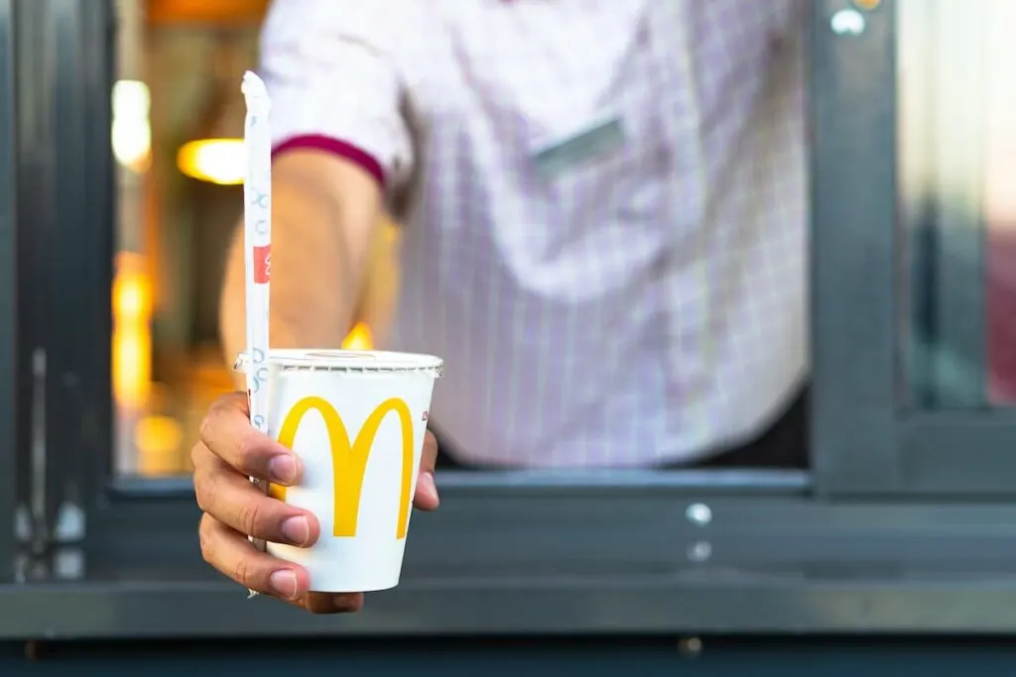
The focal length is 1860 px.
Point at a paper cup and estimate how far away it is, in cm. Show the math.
Position in the image: (351, 456)
Endpoints: (349, 350), (353, 590)
Span in the image = sqrt((353 - 349)**2 + (590 - 350)**2) = 240 px
Actual span ~ 10.3 cm
Distance = focal length * actual span / span in the image = 1860 * 10.3 / 240 = 79.8 cm
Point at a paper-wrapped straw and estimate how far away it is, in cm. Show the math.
Position in the image: (256, 246)
Endpoints: (252, 591), (256, 75)
Span in the image = sqrt((256 - 252)**2 + (591 - 75)**2) = 516 px
Actual span ~ 21.1 cm
Distance = focal length * actual span / span in the image = 1860 * 21.1 / 516 = 76.1 cm
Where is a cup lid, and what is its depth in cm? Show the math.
Position in the image: (348, 362)
Endpoints: (237, 357), (442, 364)
Span in the image = sqrt((442 - 237)**2 + (364 - 357)**2) = 205 px
Actual span ~ 8.7 cm
Distance = focal length * actual span / span in the image = 1860 * 8.7 / 205 = 78.9 cm
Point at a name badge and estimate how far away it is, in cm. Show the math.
Position in the image: (578, 147)
Endpoints: (536, 167), (623, 128)
Span in the image = sqrt((623 - 536)**2 + (167 - 128)**2) = 95 px
Actual span ~ 7.3 cm
Distance = focal length * actual span / span in the image = 1860 * 7.3 / 95 = 142.9 cm
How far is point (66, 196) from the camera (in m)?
1.23
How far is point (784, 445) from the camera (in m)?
1.47
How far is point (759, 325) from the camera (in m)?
1.51
